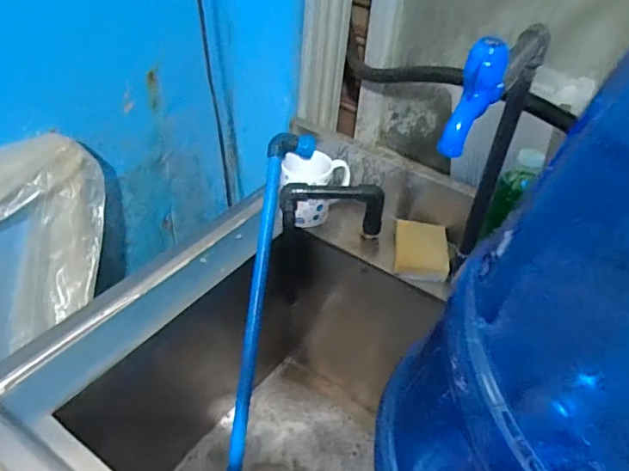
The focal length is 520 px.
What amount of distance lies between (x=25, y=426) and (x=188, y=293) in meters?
0.244

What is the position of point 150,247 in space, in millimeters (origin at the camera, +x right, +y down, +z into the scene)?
(-302, 23, 977)

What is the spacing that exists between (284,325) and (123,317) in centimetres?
40.8

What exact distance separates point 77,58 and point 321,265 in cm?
45.2

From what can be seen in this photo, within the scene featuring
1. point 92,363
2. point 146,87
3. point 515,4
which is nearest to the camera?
point 92,363

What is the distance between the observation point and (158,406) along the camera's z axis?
85.6cm

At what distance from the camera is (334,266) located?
0.831 m

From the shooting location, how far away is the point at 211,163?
1013mm

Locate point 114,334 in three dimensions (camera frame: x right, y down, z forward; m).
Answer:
(-0.248, 0.123, 0.659)

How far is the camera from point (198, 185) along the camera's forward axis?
1003 mm

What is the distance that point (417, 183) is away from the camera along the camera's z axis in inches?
31.06

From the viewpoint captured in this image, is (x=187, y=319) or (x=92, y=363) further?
(x=187, y=319)

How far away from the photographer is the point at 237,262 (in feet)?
2.502

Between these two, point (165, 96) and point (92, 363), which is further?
point (165, 96)

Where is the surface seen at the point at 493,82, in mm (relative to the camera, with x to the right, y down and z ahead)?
(133, -114, 386)

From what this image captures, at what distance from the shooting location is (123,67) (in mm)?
761

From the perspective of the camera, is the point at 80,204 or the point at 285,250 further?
the point at 285,250

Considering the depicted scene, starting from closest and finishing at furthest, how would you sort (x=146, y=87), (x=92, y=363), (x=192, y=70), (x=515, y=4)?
(x=92, y=363)
(x=515, y=4)
(x=146, y=87)
(x=192, y=70)

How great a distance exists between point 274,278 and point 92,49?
42.8 cm

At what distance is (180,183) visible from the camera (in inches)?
37.80

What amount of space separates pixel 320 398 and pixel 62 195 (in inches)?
21.61

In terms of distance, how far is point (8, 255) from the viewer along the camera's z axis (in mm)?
746

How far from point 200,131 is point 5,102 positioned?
1.122 feet
